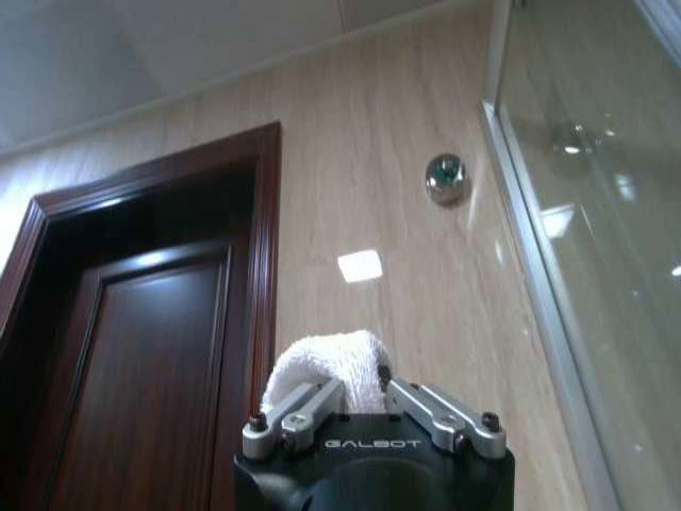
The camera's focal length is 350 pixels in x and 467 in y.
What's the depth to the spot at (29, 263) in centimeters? 100.5
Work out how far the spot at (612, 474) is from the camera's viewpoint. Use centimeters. 48.2
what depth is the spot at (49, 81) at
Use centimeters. 111.0
